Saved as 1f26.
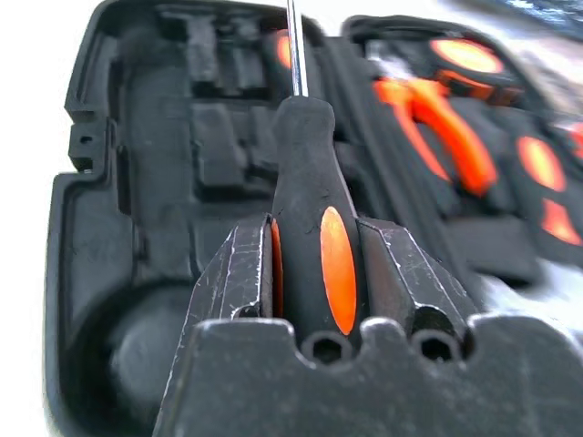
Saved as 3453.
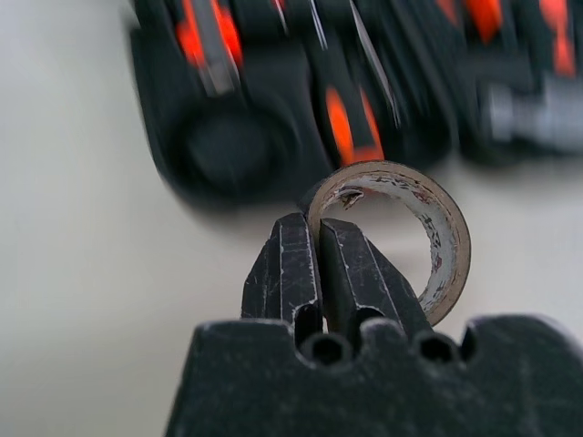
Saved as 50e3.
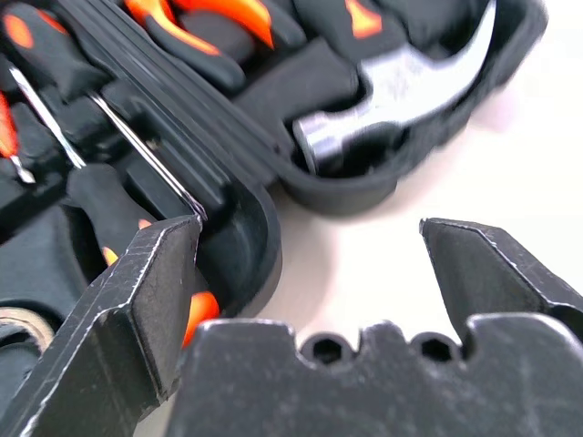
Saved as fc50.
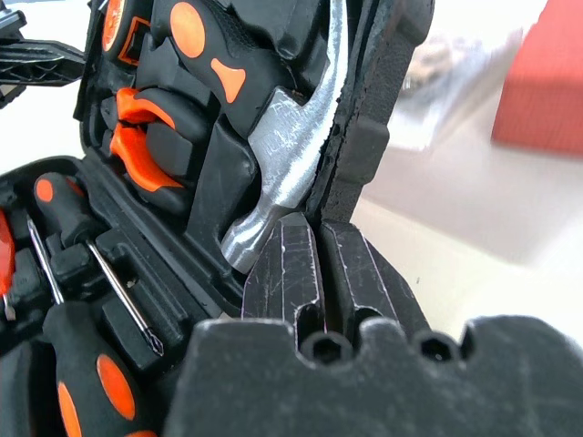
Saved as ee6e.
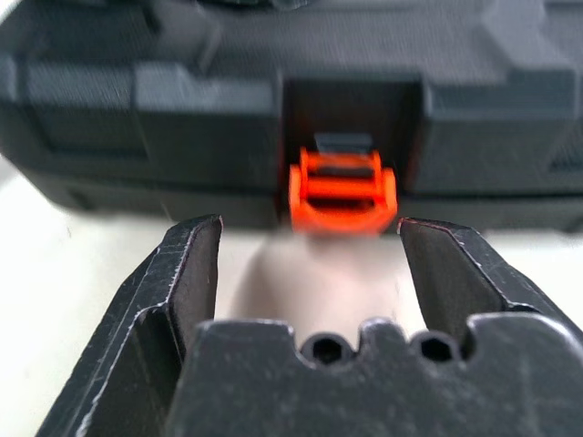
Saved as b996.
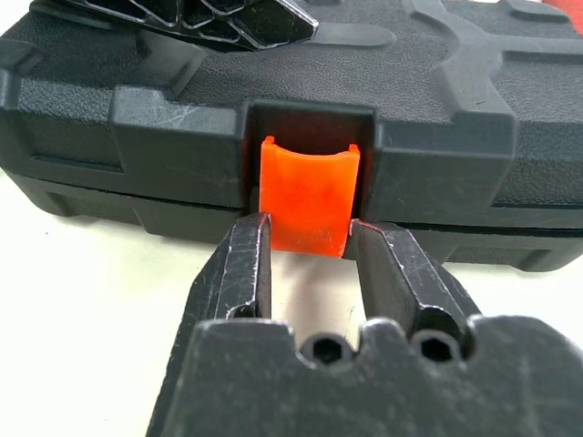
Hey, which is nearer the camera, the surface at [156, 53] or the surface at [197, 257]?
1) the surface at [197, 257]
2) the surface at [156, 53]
2
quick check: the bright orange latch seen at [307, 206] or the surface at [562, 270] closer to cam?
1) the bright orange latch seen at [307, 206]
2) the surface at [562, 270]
1
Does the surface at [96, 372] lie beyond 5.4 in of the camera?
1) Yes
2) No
2
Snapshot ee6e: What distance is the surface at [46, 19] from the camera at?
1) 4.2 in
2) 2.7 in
1
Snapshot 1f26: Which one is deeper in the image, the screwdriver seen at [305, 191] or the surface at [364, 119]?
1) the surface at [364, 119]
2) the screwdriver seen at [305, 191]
1
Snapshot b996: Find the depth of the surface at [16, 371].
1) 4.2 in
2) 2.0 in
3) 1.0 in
1
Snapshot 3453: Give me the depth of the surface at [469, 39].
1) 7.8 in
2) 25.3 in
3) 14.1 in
1
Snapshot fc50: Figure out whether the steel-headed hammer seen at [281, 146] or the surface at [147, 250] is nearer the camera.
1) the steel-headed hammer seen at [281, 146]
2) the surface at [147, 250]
1
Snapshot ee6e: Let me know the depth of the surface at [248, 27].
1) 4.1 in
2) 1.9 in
1
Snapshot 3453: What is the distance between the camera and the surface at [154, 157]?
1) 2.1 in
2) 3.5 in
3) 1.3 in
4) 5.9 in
4
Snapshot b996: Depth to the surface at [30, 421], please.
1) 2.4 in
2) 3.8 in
2
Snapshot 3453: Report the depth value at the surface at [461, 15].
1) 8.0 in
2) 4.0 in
1
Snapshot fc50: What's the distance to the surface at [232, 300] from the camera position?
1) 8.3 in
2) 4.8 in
2
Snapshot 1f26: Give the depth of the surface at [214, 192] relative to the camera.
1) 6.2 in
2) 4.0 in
1
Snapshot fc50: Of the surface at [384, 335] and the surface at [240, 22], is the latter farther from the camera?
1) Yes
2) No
1
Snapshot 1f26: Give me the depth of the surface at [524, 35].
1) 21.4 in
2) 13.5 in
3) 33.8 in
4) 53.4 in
2
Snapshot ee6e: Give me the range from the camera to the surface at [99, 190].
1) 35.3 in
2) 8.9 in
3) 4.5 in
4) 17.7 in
3
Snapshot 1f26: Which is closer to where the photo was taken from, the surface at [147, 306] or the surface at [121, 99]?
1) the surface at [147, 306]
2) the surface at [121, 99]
1
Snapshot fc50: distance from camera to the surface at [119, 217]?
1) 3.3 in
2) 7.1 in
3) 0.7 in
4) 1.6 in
2
